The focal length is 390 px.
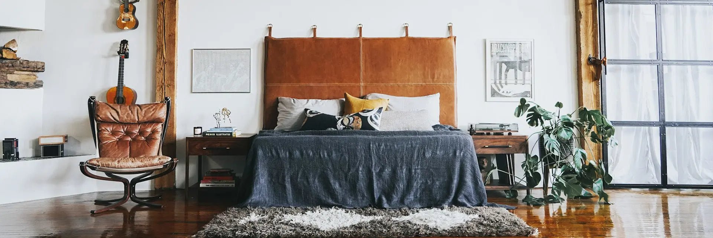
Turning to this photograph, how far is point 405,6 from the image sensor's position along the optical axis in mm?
3957

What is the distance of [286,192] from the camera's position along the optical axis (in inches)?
112

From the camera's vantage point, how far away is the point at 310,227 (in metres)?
2.38

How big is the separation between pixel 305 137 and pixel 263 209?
0.59 metres

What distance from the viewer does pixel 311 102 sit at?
3.75 meters

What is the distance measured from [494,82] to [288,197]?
2.34 meters

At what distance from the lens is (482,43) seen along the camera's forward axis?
3943mm

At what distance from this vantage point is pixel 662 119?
151 inches

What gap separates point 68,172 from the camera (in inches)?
142

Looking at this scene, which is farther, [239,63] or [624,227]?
[239,63]

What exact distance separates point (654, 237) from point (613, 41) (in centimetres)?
232

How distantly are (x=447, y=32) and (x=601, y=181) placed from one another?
1900mm

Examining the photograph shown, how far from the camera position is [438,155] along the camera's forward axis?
9.44 feet

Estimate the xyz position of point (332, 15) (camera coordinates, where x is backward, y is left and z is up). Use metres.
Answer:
(-3.94, 0.24, 1.03)

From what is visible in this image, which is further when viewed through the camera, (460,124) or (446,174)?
(460,124)

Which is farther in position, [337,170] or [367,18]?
[367,18]

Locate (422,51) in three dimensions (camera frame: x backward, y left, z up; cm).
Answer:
(-389, -65, 67)

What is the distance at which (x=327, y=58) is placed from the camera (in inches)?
153

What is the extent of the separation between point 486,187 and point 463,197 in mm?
569

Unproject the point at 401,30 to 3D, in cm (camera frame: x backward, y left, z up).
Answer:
(-395, -45, 89)

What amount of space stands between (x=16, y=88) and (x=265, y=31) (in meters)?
2.32
